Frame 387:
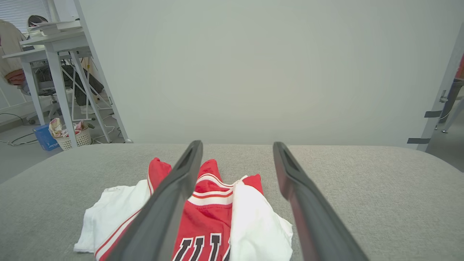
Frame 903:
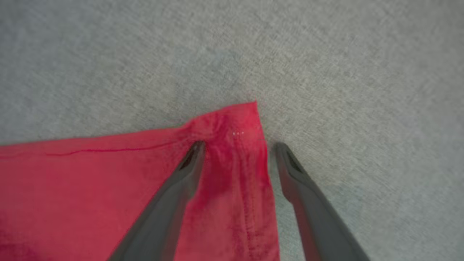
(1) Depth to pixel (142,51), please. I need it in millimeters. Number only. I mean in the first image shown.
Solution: 651
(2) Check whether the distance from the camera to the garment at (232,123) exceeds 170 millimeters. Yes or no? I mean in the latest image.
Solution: No
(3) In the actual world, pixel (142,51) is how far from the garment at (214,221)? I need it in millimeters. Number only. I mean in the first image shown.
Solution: 666
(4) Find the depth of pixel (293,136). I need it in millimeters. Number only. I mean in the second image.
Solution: 98
